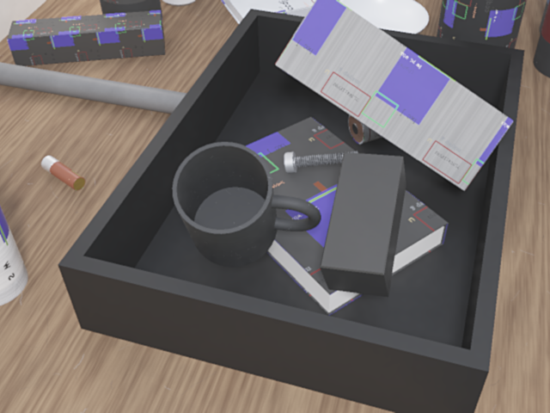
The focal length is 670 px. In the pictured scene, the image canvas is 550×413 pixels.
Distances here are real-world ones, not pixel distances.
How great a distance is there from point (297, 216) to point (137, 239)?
13.6cm

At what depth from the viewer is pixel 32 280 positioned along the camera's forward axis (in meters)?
0.569

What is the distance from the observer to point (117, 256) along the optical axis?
1.763 ft

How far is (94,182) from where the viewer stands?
25.88 inches

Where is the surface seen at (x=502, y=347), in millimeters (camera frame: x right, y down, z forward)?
(175, 108, 509)

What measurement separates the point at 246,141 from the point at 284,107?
0.072 meters

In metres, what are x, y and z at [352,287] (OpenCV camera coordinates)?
(0.058, 0.061, 0.500)

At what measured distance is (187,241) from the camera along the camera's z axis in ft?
1.948

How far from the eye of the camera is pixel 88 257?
1.589 ft

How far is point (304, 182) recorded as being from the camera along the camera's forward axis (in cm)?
60.7

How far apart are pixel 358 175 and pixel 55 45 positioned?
464 millimetres

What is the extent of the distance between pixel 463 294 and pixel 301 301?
0.133 meters

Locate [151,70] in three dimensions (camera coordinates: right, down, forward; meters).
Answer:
(-0.146, -0.160, 0.802)

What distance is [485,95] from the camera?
0.716 metres

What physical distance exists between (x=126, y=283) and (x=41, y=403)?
109 mm

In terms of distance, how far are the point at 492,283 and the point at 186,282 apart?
0.211 metres

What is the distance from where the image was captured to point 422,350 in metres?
0.420

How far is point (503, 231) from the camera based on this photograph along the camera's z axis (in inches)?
19.44
